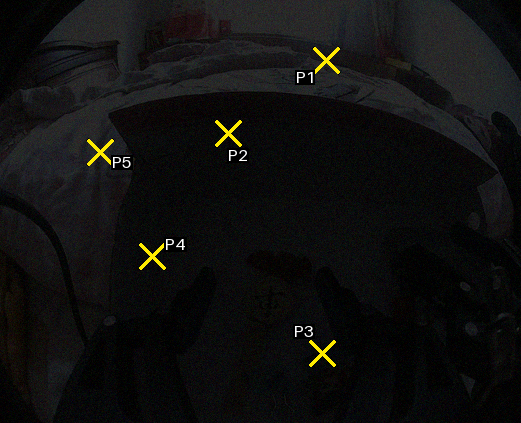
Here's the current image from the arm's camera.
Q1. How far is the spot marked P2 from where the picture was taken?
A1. 8.4 cm

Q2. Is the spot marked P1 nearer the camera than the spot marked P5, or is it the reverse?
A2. the spot marked P5

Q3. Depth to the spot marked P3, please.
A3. 9.8 cm

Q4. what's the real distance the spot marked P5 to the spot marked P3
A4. 26.6 cm

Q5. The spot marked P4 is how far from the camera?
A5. 11.3 cm

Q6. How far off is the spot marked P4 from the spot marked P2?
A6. 9.0 cm

